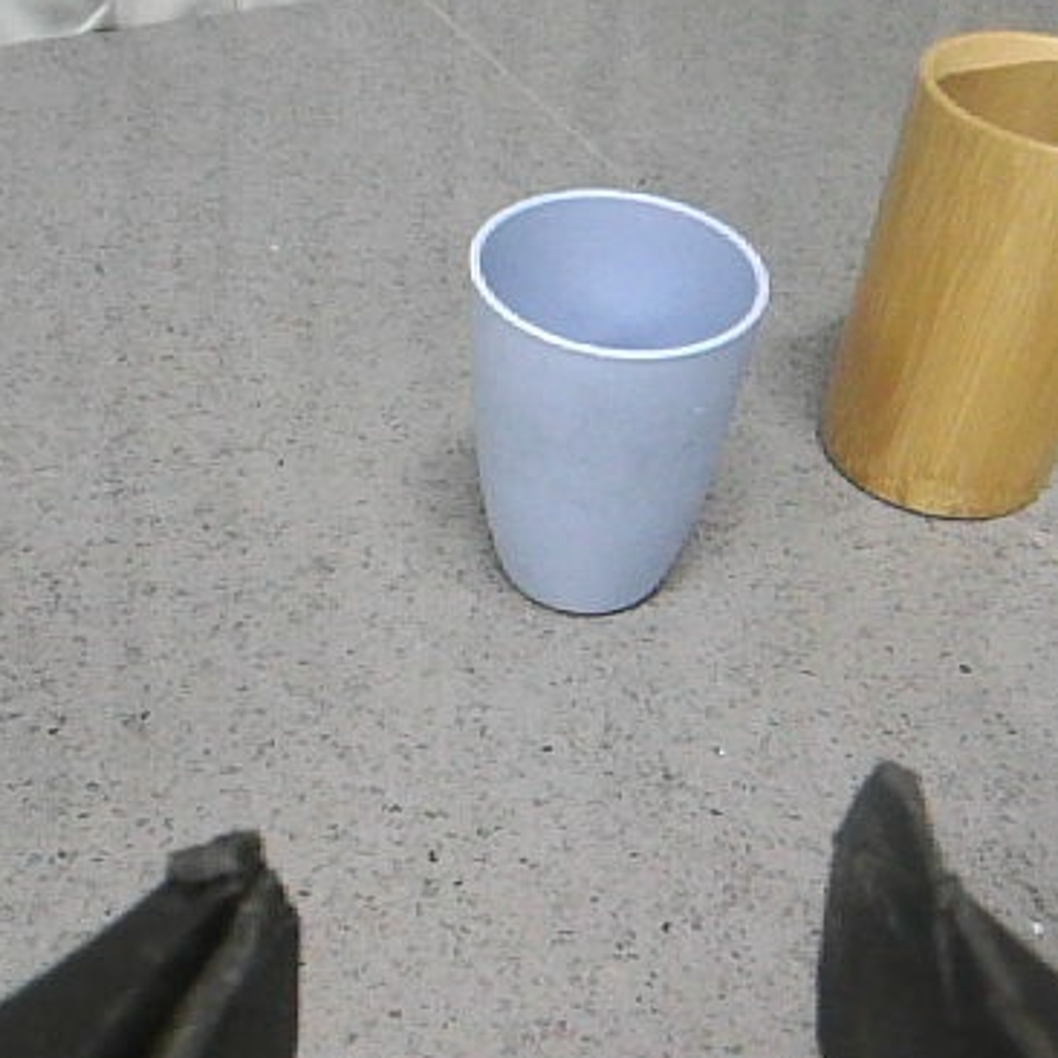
physical length of the cup at (620, 302) ... 11.9 cm
width across the cup at (620, 302) ... 7.0 cm
the cup at (620, 302) distance from lens ... 41.4 cm
